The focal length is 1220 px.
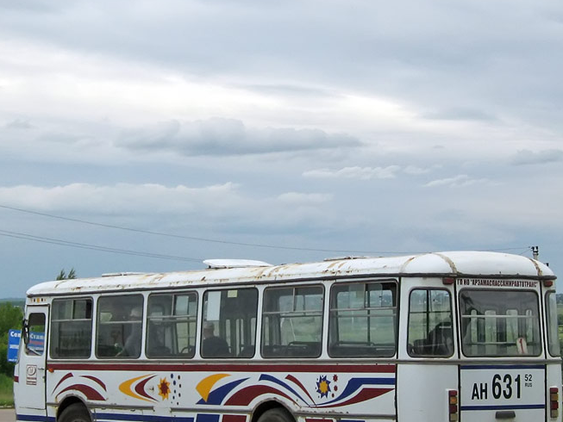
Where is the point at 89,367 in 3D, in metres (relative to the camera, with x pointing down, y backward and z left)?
(2.36, -18.25, 2.90)

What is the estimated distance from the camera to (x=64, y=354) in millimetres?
18769

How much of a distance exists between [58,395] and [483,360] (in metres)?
7.57

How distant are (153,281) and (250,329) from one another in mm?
2328

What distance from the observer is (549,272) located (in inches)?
585

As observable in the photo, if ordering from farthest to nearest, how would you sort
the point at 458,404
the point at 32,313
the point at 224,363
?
the point at 32,313 → the point at 224,363 → the point at 458,404

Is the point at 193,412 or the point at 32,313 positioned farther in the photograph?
the point at 32,313

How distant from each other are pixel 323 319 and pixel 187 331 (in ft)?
8.92

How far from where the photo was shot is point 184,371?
54.5 ft

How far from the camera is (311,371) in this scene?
1472cm

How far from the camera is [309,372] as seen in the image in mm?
14751

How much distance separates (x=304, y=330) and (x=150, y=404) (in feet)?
10.7

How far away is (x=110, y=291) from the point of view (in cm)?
1811

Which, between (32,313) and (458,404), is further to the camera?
(32,313)

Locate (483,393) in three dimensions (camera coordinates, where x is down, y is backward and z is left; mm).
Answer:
(2082, -13844, -2304)

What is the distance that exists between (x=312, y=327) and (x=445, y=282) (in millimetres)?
1904

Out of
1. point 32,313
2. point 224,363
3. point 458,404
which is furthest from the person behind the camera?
point 32,313

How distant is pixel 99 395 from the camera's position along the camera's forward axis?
18.0m

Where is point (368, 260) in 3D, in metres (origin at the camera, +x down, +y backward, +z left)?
(0.59, -14.51, -1.04)

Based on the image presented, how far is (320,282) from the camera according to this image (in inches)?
585

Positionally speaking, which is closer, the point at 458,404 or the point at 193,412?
the point at 458,404

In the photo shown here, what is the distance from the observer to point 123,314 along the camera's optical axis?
17817 mm

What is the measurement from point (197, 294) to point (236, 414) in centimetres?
186
